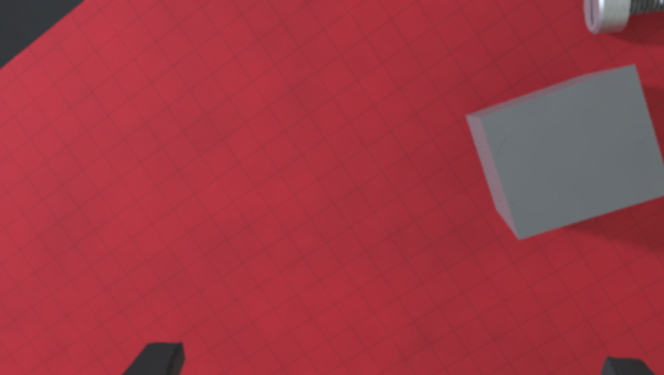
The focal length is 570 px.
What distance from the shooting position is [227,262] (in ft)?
0.897

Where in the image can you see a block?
(569,151)

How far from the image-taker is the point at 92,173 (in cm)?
27.8

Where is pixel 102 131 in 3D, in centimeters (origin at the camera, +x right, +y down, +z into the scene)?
(-10.8, -2.6, 27.4)

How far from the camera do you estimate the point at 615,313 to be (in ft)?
0.815

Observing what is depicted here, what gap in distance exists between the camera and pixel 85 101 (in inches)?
10.75

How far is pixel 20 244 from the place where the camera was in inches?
11.37

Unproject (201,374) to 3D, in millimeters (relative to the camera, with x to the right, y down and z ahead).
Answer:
(-64, 93, 284)

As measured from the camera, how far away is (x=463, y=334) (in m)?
0.260

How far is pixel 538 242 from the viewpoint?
0.249 metres

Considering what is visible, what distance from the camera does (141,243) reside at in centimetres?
27.9
